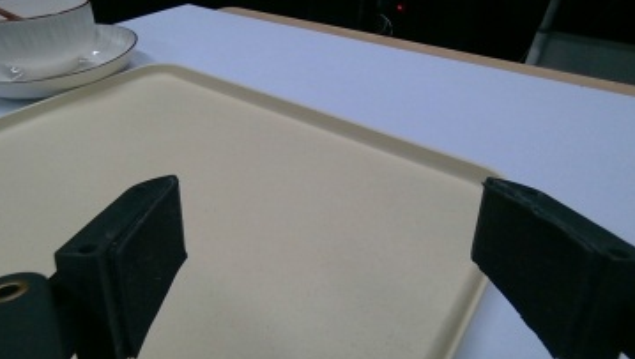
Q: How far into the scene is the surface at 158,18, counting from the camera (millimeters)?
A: Depth: 610 mm.
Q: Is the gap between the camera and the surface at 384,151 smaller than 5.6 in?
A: No
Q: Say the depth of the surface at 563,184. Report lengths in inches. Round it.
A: Around 12 in.
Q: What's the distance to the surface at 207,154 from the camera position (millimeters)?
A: Roughly 313 mm from the viewpoint.
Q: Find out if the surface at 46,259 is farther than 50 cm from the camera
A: No
